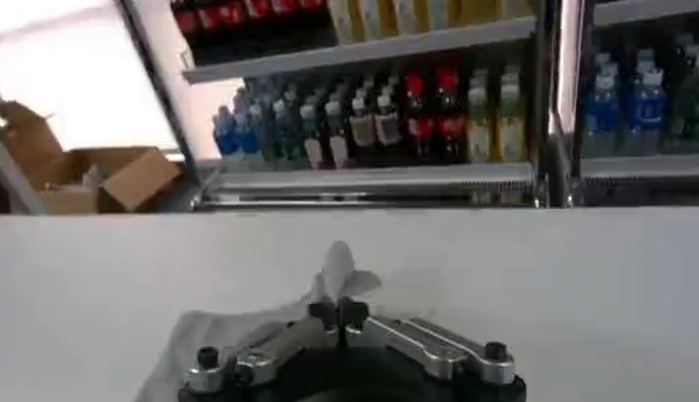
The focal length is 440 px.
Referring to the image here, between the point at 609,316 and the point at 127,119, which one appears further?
the point at 127,119

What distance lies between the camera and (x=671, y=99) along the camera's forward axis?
901 mm

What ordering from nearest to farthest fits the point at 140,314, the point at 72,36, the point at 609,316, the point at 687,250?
1. the point at 609,316
2. the point at 687,250
3. the point at 140,314
4. the point at 72,36

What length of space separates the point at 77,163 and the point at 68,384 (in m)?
2.538

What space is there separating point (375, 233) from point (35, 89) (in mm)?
2683

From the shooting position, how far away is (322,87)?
4.124 feet

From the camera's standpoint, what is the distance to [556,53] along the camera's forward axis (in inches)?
32.95

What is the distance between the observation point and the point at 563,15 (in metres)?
0.797

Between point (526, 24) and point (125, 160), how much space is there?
2054 mm

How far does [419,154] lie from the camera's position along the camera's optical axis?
3.697 ft

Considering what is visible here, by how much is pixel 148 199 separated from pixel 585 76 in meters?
1.788

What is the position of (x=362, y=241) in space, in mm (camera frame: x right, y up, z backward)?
(8, -29, -313)

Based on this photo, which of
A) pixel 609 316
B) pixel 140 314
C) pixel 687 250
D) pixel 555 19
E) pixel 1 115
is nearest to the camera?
pixel 609 316

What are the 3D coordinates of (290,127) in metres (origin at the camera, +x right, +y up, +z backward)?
(-0.163, 0.200, -1.203)

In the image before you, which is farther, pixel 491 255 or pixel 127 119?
pixel 127 119

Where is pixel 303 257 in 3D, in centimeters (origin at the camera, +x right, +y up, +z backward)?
(-3.3, -4.0, -31.2)

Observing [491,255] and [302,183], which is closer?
[491,255]

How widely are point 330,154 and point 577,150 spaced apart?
1.967 ft

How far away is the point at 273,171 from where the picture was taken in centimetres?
127.5

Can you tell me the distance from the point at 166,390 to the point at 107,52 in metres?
2.193

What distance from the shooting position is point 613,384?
19.4 centimetres

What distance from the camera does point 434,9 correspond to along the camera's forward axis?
945mm

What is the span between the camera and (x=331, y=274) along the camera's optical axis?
270mm
